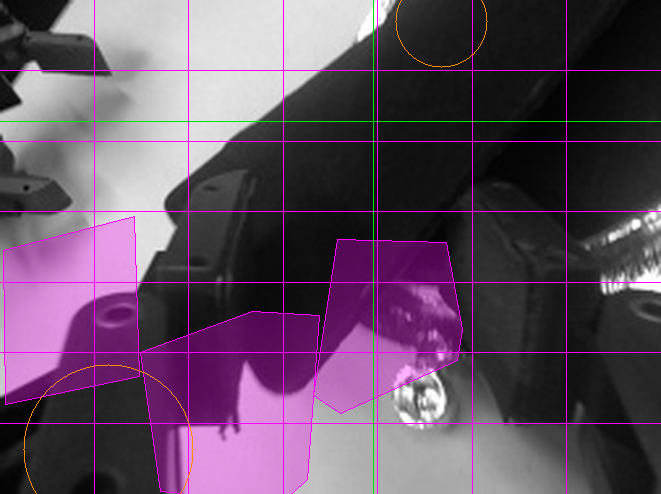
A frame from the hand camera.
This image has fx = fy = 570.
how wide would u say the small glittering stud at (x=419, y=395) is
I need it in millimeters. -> 12 mm.
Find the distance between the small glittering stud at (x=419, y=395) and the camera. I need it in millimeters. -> 116 mm.
